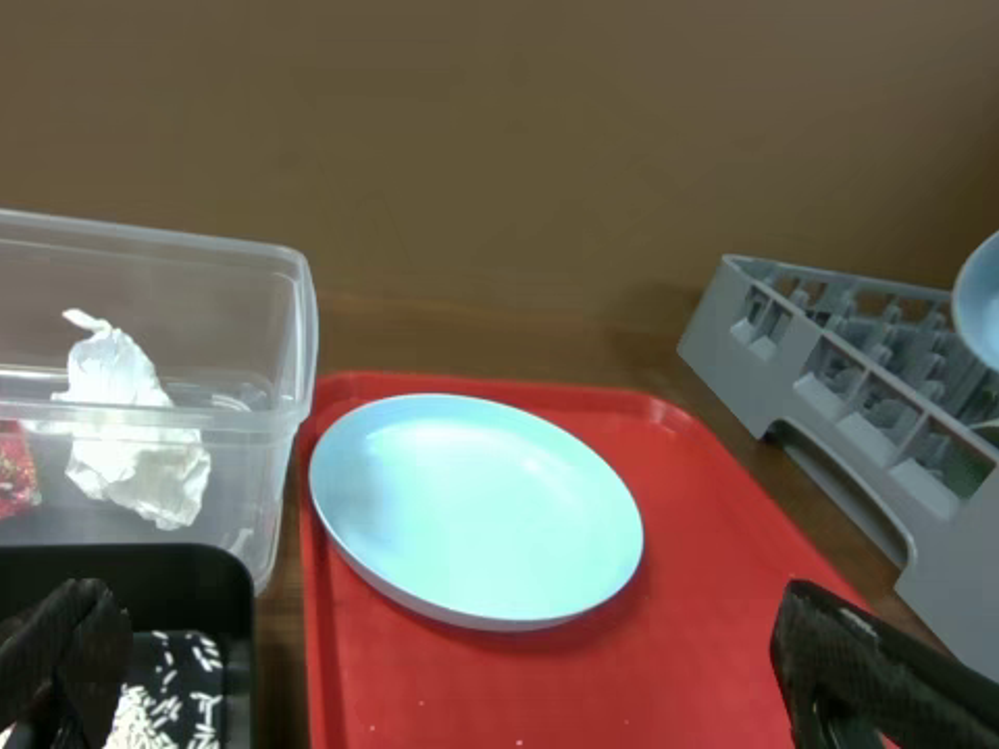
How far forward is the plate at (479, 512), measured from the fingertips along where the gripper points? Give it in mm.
239
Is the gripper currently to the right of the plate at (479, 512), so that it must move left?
No
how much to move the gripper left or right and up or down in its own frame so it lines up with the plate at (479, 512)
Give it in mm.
right by 16 and down by 166
